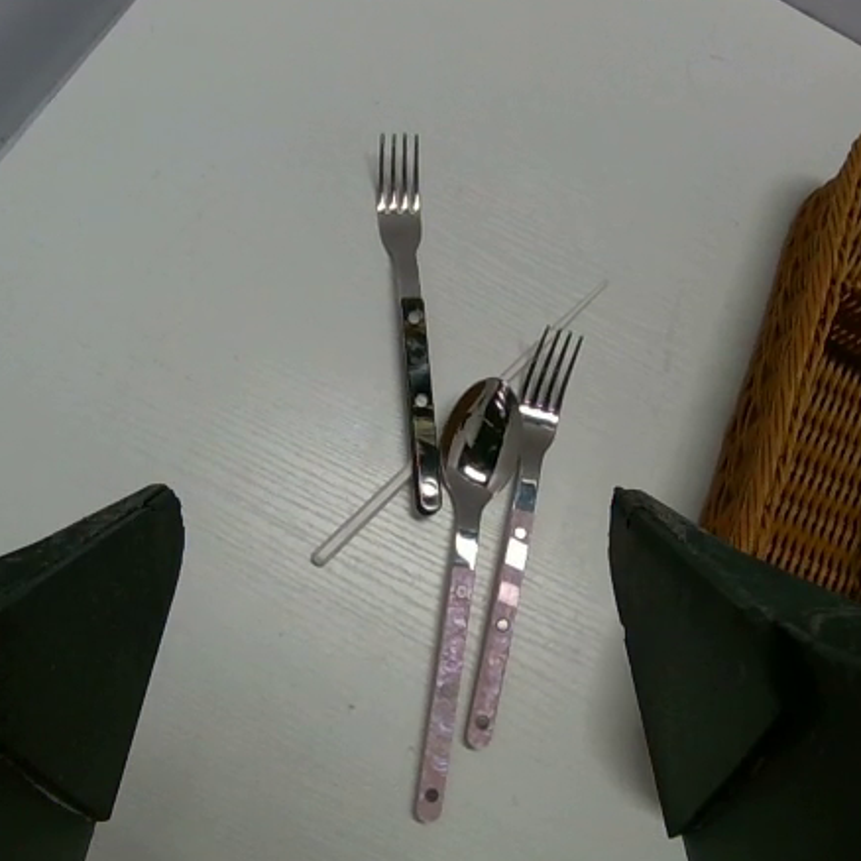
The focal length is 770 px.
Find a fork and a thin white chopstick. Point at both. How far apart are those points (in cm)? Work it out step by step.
Fork: pixel (549, 370), depth ≈ 42.6 cm
Thin white chopstick: pixel (384, 494), depth ≈ 38.9 cm
Offset across the image ≈ 11.0 cm
Depth offset = 42.6 − 38.9 = 3.7 cm
Straight-line distance = √(offset across the image² + depth offset²) = √(11.0² + 3.7²) = 11.6 cm
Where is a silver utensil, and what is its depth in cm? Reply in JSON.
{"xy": [480, 459], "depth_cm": 38.6}
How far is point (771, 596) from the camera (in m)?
0.090
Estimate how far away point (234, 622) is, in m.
0.359
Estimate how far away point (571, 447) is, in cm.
41.8
